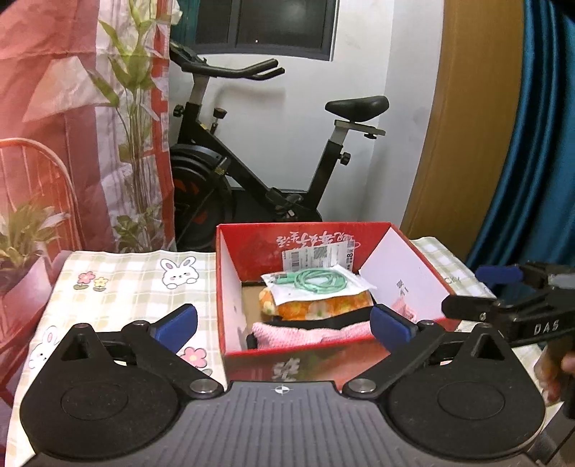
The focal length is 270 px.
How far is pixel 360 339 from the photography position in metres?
0.244

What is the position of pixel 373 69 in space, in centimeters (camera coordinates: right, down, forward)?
(43.4, -83.9, 104.2)

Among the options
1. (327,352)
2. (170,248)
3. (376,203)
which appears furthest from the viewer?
(376,203)

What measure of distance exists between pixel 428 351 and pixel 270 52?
1.423 m

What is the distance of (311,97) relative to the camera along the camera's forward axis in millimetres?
1148

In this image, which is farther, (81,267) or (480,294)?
(480,294)

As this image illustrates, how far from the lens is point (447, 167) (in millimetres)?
680

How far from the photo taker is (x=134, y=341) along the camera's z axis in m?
0.083

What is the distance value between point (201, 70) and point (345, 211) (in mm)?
1045

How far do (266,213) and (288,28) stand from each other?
981mm

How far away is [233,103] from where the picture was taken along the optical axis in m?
1.171

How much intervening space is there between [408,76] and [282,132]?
66.0 centimetres

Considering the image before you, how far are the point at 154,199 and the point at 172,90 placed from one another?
523 mm

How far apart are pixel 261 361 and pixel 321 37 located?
4.732ft

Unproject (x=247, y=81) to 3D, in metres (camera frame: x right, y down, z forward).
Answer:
(-0.170, -0.781, 1.113)

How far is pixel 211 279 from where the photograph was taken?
0.484 meters

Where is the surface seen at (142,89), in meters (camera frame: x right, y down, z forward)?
(-0.428, -0.471, 0.636)

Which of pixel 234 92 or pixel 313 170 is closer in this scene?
pixel 234 92

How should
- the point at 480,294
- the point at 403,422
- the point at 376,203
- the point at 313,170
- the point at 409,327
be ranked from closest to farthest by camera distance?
the point at 403,422 < the point at 409,327 < the point at 480,294 < the point at 376,203 < the point at 313,170

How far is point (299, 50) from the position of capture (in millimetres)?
1092

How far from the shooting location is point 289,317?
376mm

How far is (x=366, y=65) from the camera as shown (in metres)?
1.035

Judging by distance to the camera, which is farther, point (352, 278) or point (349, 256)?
point (349, 256)
